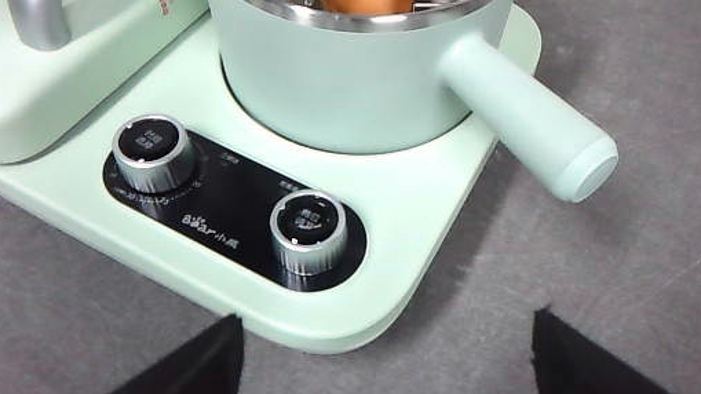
Find the left/right offset of the dials at (307, 232) relative to the tips of the gripper.
a) right: 1.4 inches
b) left: 1.4 inches

b)

What is the projected distance from the fingertips to the dials at (307, 232) along the approach direction?
a) 3.6 inches
b) 5.4 inches

b)

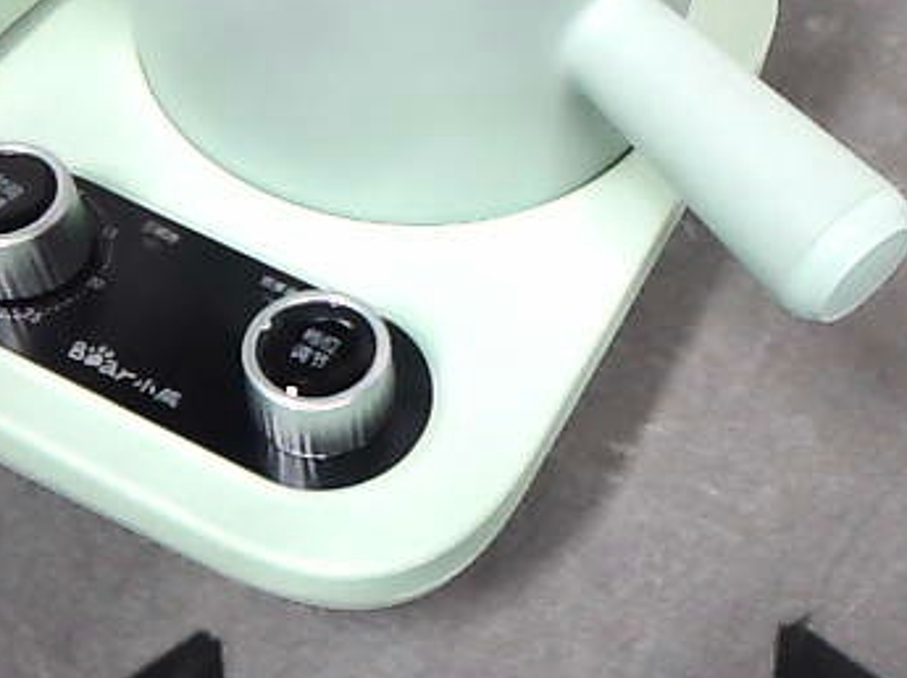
Find the left/right offset of the pot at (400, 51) relative to the tips of the gripper.
a) left: 0.9 inches
b) right: 0.9 inches

a)

What is the projected distance from the fingertips to the pot along the approach direction?
a) 6.5 inches
b) 9.3 inches
c) 13.3 inches

a)

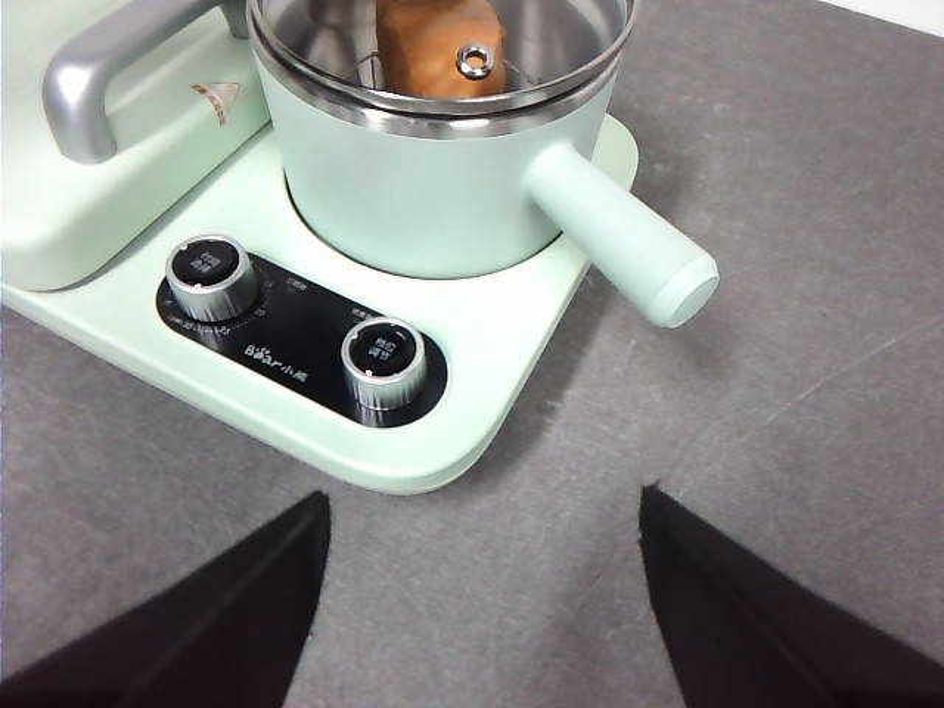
Find the left/right offset of the potato relative to the tips of the gripper.

left: 0.7 inches

What is the projected distance from the fingertips to the handle along the approach direction?
a) 5.6 inches
b) 12.2 inches

a)

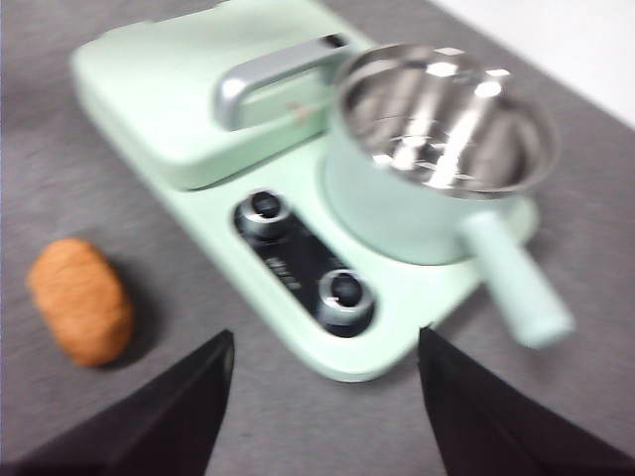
Find the left/right offset of the control knobs at (344, 294) relative to the tips of the gripper.

right: 0.5 inches

What is the projected distance from the fingertips to the control knobs at (344, 294) along the approach direction?
a) 6.1 inches
b) 3.6 inches

a)

